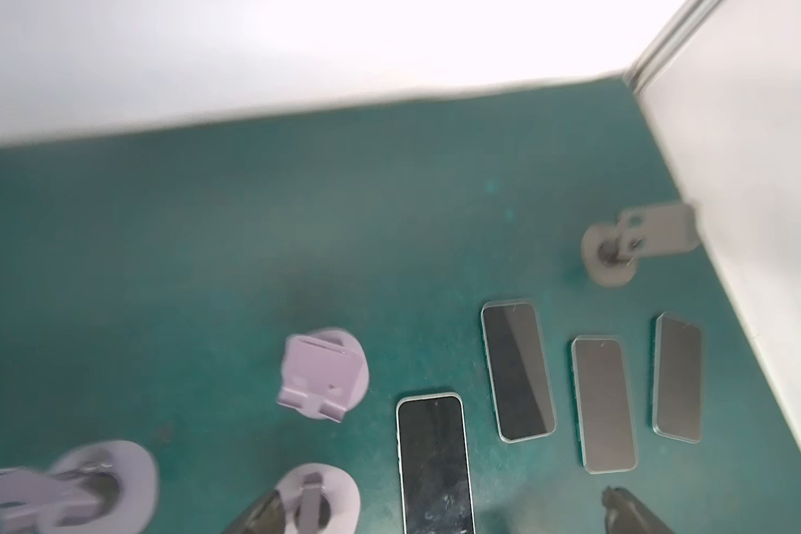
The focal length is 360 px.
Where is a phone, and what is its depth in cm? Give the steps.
Location: (429, 416)
Endpoints: (401, 481), (469, 474)
Apparent size = √((469 − 401)² + (481 − 474)²) = 68 px
Actual size ≈ 7.2 cm
Distance from the camera = focal length × actual size ÷ apparent size = 360 × 7.2 ÷ 68 = 38.1 cm
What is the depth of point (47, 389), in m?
0.32
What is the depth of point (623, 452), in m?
0.43
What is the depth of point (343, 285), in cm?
40.1
